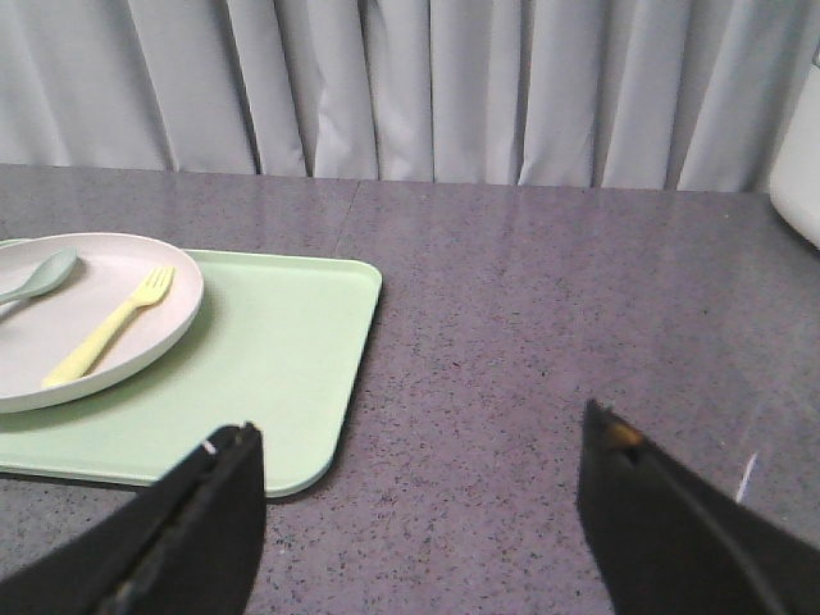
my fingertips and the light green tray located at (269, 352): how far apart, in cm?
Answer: 37.6
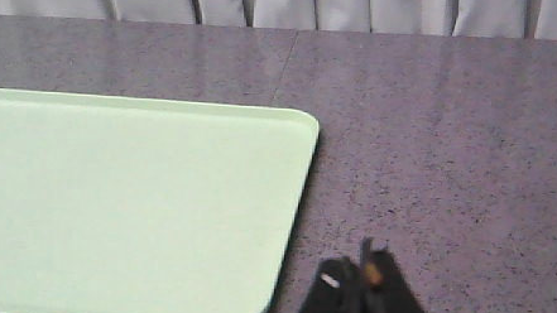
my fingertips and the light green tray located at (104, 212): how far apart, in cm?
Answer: 39.3
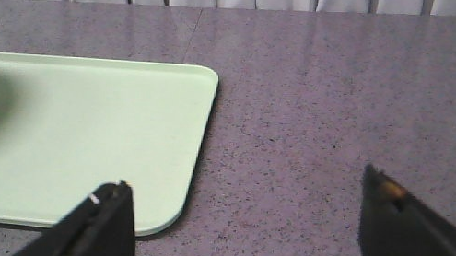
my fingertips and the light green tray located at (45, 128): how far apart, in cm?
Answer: 41.6
